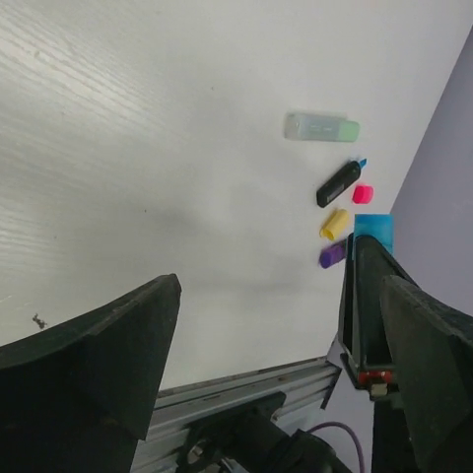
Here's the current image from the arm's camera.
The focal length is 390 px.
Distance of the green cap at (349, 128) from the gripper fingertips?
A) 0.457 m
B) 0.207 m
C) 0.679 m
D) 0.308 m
D)
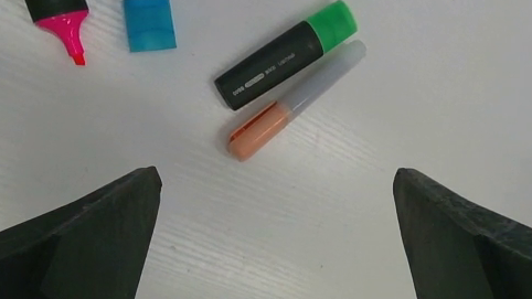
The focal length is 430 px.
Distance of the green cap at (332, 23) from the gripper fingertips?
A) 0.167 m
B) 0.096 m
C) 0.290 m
A)
